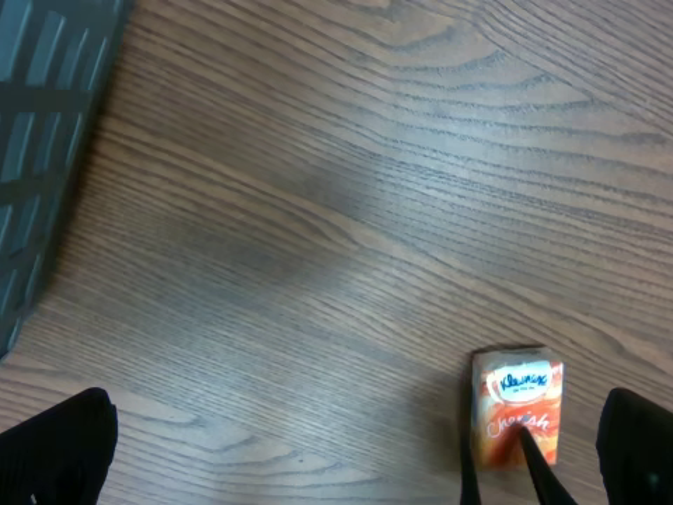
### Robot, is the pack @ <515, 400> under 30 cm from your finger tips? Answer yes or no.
Yes

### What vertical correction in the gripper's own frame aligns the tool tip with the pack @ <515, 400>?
13.4 cm down

